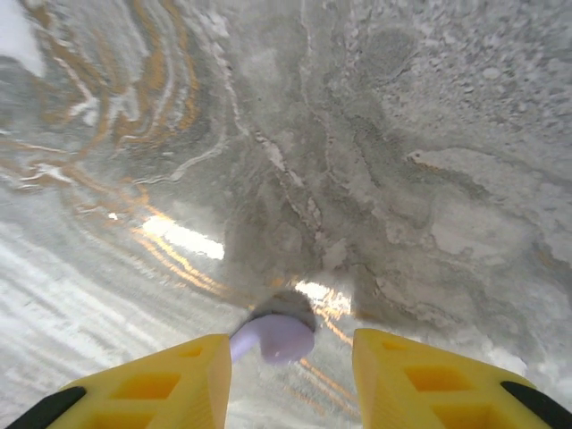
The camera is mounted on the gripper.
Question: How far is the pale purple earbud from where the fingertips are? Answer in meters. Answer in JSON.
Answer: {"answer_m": 0.01}

